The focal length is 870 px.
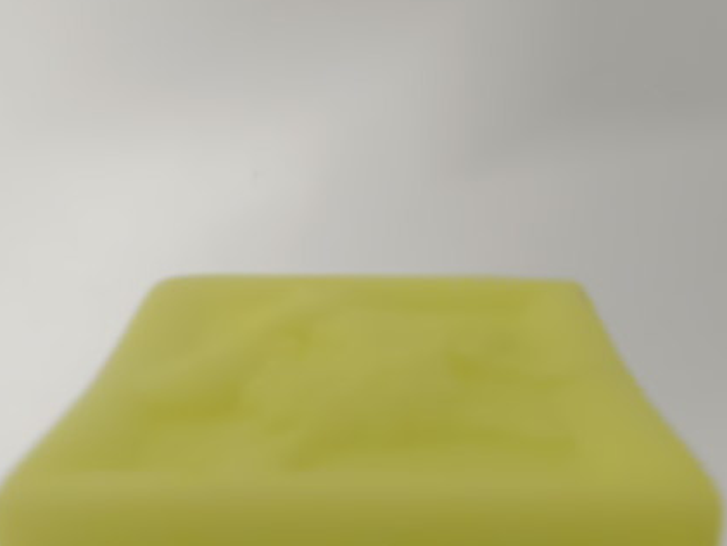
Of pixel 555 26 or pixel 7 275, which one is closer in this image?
pixel 555 26

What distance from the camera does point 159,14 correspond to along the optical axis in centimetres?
20.6

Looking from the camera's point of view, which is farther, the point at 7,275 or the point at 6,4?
the point at 7,275

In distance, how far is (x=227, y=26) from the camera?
8.15 inches

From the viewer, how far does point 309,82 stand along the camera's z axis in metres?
0.210

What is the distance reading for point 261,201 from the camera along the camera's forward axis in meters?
0.220

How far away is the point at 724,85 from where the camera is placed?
20.9 cm

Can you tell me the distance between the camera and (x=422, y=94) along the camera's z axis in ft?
0.692

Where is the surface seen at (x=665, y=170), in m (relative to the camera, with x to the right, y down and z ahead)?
(0.074, -0.025, 0.216)

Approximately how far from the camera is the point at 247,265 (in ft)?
0.736

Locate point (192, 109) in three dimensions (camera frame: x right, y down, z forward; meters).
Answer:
(-0.042, -0.040, 0.213)

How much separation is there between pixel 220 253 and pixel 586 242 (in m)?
0.093

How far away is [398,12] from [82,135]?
0.271ft

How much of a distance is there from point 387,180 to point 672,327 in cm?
8.4

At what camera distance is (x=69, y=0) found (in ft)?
0.676

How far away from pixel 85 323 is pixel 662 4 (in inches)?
6.44

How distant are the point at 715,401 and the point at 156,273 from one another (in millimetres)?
151

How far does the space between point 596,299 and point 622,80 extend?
0.056m

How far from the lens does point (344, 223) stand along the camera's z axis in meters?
0.221

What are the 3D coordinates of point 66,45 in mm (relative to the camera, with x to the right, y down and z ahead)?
(-71, -54, 209)
